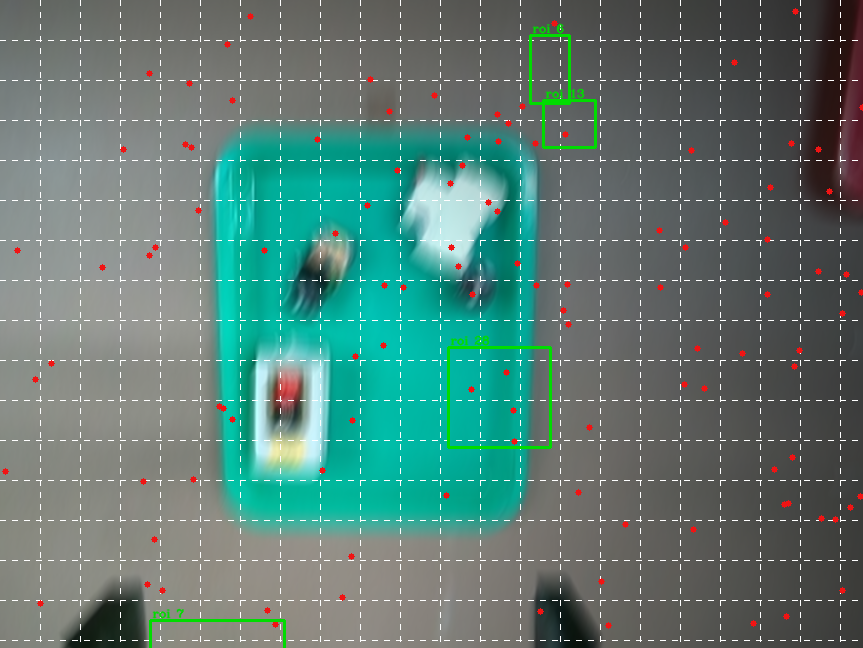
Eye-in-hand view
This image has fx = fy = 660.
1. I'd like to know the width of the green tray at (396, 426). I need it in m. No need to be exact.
~0.26m
